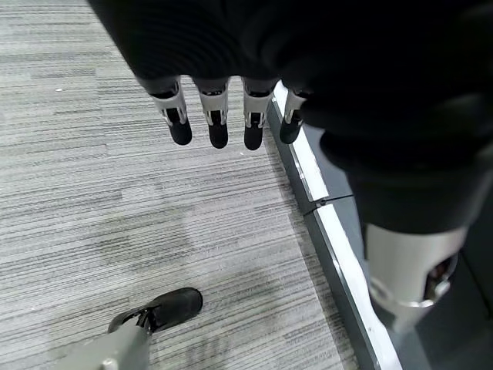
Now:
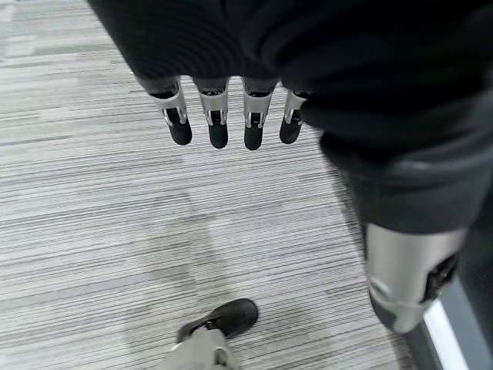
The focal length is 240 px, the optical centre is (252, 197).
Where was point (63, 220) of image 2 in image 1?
out of view
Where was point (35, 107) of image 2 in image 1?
out of view
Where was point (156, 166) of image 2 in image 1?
[87, 204]
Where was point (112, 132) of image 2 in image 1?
[29, 164]
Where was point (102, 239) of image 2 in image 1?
[16, 304]
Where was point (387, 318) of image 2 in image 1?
on the gripper
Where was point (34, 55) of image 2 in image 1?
out of view
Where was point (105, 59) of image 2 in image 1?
[23, 74]
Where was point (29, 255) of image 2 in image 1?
out of view
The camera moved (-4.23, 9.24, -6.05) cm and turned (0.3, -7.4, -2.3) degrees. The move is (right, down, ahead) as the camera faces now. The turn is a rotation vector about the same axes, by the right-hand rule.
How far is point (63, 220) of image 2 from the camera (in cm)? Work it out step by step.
In image 1: out of view, so can't triangulate
Depth by eye ≈ 57.8 cm
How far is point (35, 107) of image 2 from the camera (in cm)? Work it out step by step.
In image 1: out of view, so can't triangulate
Depth by eye ≈ 67.5 cm
